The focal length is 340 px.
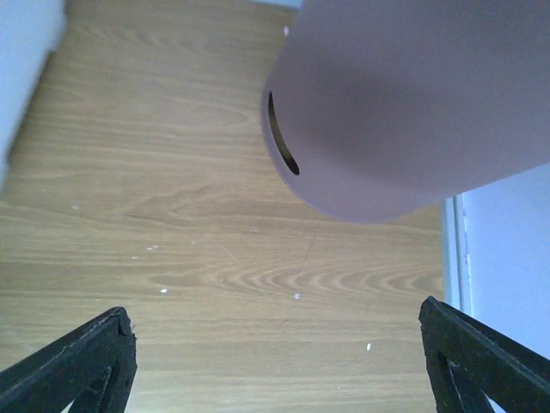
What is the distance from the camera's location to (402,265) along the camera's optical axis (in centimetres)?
34.6

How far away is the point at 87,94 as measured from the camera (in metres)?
0.312

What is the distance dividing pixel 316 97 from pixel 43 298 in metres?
0.271

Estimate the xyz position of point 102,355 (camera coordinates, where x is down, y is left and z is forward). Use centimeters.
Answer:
(3.5, 4.2, 8.0)

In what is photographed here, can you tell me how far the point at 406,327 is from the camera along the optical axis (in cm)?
33.5

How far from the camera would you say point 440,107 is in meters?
0.162

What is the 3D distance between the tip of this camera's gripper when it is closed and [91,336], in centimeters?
4.7

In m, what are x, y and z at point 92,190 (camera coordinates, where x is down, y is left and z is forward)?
(-0.015, 0.164, 0.298)

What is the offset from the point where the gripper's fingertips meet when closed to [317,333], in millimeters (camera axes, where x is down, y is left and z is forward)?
(85, -38, 220)

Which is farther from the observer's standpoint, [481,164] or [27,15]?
[27,15]

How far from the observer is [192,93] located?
33.2 centimetres

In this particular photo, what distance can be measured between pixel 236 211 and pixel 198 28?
0.195 meters

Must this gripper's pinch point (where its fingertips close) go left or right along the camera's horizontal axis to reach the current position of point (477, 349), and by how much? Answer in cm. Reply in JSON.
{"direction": "right", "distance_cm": 4.0}

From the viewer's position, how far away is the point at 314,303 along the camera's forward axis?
0.321 metres

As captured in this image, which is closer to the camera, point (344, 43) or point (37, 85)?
point (344, 43)

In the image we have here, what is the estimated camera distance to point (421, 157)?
0.202 metres

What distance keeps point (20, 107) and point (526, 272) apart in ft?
1.595

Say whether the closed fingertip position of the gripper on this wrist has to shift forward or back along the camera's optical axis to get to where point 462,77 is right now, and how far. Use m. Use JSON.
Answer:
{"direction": "forward", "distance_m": 0.047}

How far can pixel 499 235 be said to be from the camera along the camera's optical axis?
367mm

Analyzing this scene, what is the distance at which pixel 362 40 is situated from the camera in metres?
0.171

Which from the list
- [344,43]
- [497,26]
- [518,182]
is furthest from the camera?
[518,182]

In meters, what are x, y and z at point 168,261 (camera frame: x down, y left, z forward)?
(0.048, 0.096, 0.301)

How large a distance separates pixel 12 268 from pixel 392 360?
35.0 centimetres

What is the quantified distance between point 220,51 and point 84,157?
17.0 centimetres

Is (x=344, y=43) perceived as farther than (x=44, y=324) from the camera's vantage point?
No

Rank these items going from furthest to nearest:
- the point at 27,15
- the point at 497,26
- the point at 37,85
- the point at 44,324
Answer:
1. the point at 37,85
2. the point at 44,324
3. the point at 27,15
4. the point at 497,26
